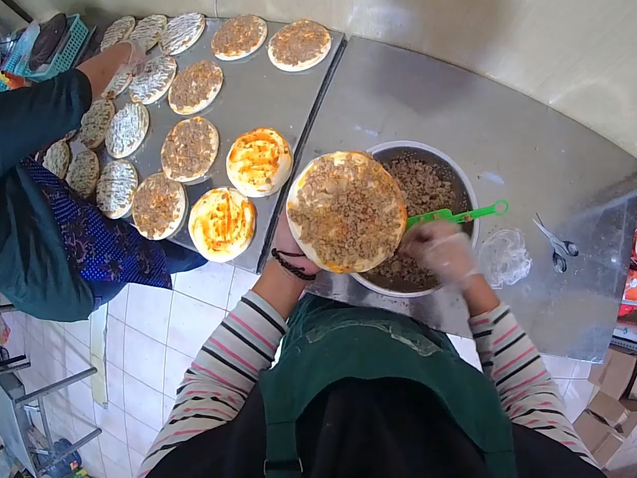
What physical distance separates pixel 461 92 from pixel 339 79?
286 millimetres

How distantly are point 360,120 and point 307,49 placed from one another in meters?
0.212

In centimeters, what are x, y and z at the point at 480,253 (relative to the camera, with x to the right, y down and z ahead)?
(33.3, 3.1, 58.9)

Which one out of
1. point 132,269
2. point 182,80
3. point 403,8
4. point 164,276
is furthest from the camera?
point 164,276

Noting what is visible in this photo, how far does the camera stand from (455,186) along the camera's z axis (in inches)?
19.57

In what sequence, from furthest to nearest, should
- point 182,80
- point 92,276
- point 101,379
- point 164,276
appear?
point 101,379 → point 164,276 → point 182,80 → point 92,276

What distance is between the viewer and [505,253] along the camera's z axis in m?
0.571

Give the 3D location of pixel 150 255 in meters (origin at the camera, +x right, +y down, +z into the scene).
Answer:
(-0.521, 0.052, 0.868)

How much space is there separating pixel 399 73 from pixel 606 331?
83.4 cm

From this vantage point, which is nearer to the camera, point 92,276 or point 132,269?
point 92,276

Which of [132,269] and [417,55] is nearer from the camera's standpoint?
[417,55]

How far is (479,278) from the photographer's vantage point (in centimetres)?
37.3

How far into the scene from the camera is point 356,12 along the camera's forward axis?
564 millimetres

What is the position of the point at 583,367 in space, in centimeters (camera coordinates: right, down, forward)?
(130.7, 68.6, 106.7)

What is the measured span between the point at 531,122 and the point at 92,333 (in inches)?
85.49

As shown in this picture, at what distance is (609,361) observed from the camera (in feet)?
3.006

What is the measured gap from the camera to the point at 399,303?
2.006 ft

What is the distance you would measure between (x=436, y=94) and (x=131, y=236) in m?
0.860

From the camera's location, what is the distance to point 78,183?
68.2 centimetres

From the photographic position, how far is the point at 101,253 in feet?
1.997

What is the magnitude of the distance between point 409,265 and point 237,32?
0.683 m

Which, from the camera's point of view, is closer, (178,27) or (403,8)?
(403,8)

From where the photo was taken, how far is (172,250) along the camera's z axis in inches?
42.44
